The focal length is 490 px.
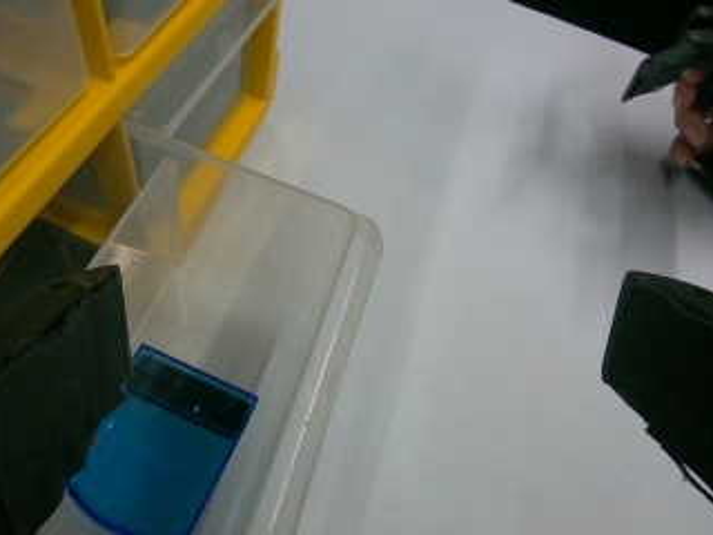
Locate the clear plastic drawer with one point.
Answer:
[272, 290]

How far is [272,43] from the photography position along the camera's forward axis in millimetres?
258

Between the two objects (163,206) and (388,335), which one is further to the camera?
(388,335)

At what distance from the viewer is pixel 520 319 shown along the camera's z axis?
0.286 meters

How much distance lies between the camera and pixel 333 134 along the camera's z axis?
1.061 feet

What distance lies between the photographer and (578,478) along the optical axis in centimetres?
24.7

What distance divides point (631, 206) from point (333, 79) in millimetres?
232

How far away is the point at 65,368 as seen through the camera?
0.215 feet

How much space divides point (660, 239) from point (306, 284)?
267 millimetres

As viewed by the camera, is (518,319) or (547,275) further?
(547,275)

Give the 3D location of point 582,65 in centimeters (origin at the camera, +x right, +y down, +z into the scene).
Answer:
(19.7, -17.7, 43.6)

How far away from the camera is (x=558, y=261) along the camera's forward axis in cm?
31.5

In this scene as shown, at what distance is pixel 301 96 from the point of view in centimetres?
33.5

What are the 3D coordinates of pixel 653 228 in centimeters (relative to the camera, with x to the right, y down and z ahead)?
(20.7, -2.7, 35.2)

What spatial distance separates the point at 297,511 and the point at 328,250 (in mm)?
94

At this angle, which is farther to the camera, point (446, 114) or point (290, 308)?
point (446, 114)

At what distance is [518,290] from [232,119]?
0.641 ft

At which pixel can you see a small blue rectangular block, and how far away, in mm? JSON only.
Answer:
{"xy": [161, 440], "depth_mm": 178}

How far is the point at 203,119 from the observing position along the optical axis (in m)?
0.233
